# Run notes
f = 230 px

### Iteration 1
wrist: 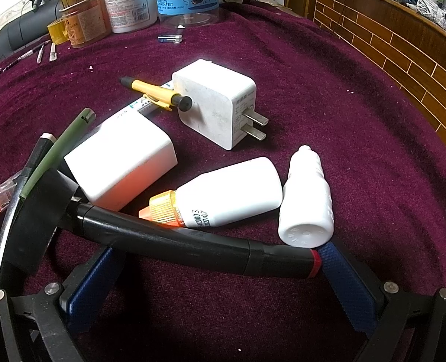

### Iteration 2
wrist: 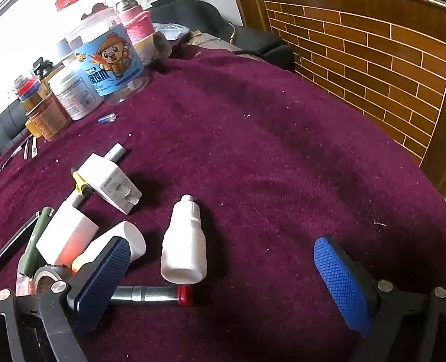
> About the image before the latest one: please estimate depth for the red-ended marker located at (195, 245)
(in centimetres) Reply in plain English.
The camera is separated from the red-ended marker located at (195, 245) by 9.1 cm.
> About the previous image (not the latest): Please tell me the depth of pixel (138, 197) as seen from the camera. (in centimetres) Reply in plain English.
Pixel (138, 197) sits 12.7 cm from the camera.

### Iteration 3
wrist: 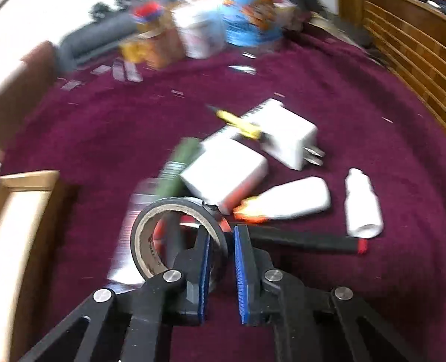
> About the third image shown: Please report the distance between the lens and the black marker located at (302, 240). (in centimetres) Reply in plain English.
The z-distance from the camera to the black marker located at (302, 240) is 15.6 cm.
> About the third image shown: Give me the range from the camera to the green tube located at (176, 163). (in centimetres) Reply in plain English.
From where the picture was taken, the green tube located at (176, 163) is about 21.3 cm away.
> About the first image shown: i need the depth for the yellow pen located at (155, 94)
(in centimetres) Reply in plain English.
By my estimate, the yellow pen located at (155, 94) is 14.5 cm from the camera.
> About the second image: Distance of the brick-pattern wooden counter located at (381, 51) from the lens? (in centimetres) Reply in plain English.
The estimated depth of the brick-pattern wooden counter located at (381, 51) from the camera is 48.5 cm.
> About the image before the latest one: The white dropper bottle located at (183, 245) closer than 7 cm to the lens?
Nope
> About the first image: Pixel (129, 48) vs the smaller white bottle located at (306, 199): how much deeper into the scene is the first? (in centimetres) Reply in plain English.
Relative to the smaller white bottle located at (306, 199), pixel (129, 48) is further back by 15.4 cm.
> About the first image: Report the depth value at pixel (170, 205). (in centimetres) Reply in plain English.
Pixel (170, 205) appears at a camera distance of 10.5 cm.
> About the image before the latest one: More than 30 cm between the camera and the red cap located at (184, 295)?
Nope
